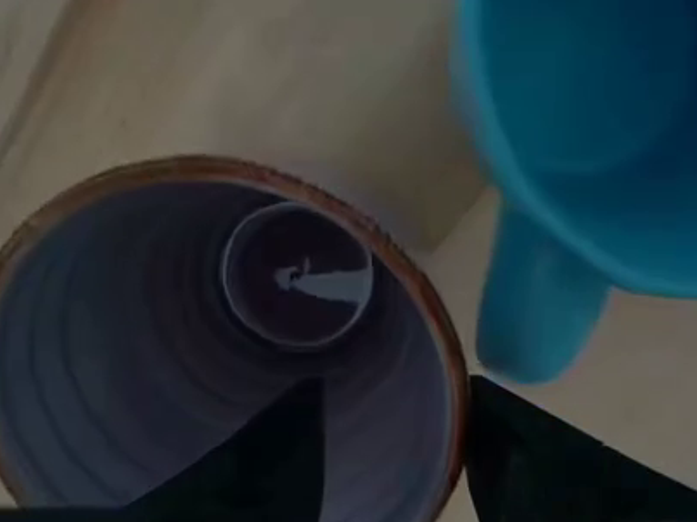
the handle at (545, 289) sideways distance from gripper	0.023 m to the right.
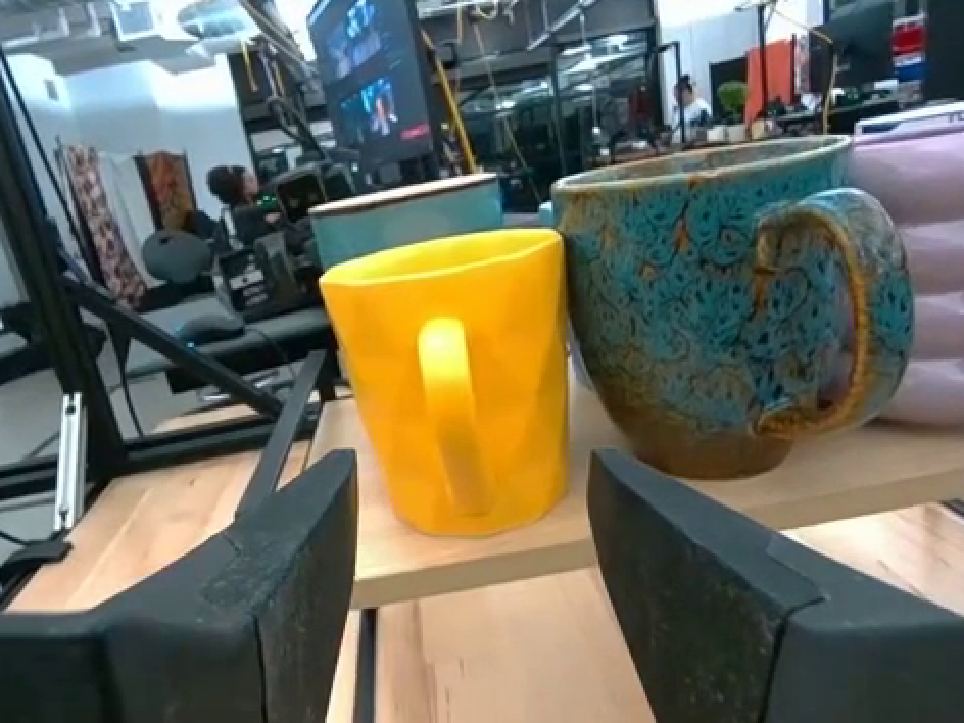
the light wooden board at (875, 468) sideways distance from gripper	0.149 m to the right.
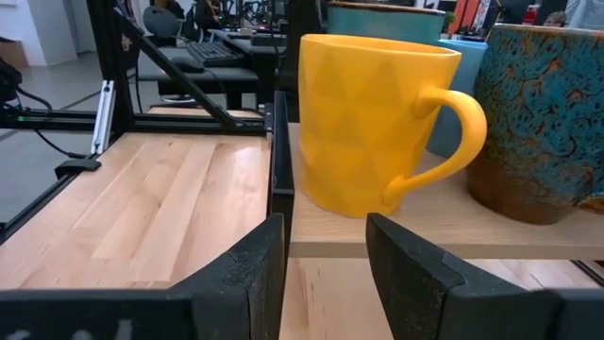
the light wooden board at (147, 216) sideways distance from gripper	0.215 m to the left.
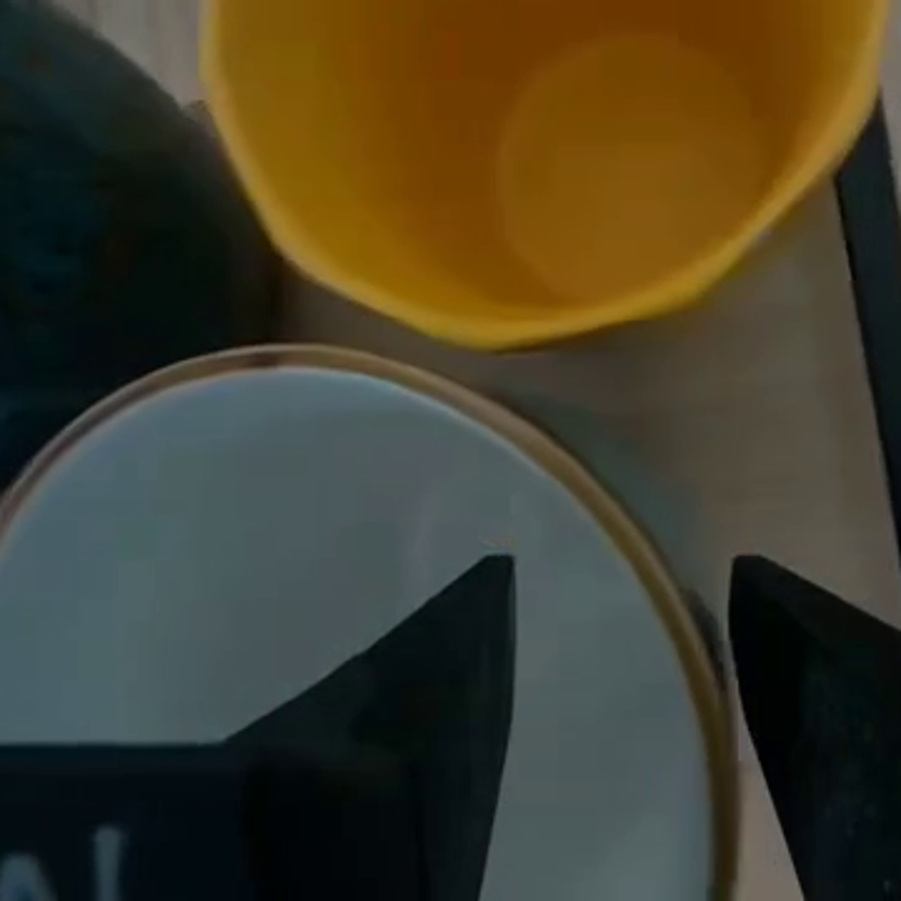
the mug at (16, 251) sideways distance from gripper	0.089 m to the left.
